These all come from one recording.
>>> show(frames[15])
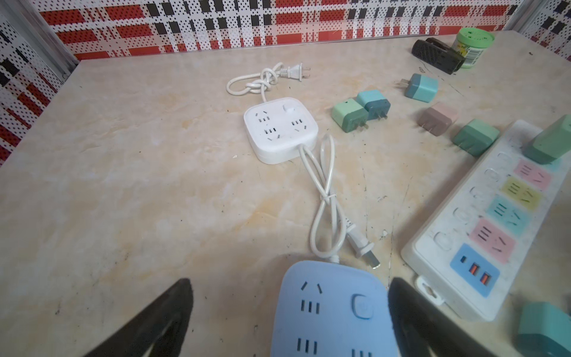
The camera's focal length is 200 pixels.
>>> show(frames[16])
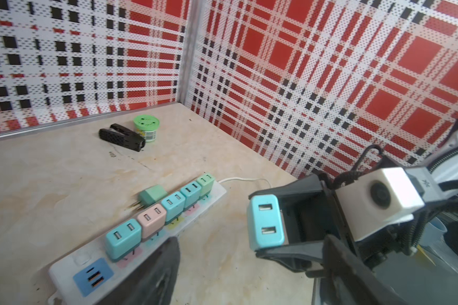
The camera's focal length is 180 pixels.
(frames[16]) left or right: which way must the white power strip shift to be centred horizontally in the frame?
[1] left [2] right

[2] right

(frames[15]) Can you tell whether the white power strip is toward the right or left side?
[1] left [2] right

[2] right

